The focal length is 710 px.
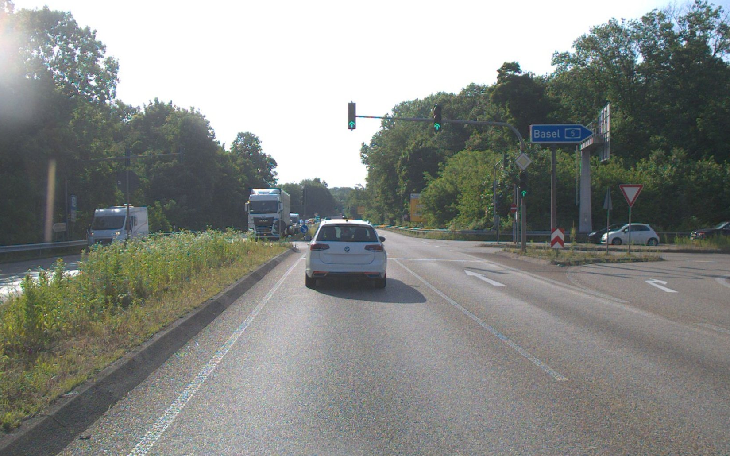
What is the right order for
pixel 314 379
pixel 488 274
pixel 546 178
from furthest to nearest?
pixel 546 178 > pixel 488 274 > pixel 314 379

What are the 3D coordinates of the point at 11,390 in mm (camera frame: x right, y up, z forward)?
(-2707, -1186, 5435)

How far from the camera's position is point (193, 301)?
11.3 m

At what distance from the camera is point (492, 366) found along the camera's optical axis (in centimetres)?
756

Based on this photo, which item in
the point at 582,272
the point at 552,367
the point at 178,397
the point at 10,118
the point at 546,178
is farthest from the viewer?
the point at 546,178

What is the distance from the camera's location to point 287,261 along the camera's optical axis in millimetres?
24871

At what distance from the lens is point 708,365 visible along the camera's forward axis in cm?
801

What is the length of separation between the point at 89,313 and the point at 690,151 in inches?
2900

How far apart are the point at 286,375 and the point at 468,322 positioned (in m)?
4.61

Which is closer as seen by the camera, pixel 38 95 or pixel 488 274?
pixel 488 274

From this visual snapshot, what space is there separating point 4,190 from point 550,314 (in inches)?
1361

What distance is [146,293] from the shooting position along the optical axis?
11.6 metres

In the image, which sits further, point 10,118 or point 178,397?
point 10,118

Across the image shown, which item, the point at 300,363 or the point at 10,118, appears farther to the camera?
the point at 10,118

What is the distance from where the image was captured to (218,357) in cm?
773

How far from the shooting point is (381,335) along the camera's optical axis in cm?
943

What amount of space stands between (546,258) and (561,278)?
7658 mm

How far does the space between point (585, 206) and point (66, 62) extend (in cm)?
4024

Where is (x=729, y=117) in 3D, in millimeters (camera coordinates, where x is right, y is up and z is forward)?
(35505, 10219, 70231)

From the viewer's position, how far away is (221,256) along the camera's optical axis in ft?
66.4

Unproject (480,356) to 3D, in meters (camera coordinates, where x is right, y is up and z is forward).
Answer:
(1.32, -1.39, 8.17)

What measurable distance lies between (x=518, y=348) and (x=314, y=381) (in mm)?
3026

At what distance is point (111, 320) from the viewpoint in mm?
8210
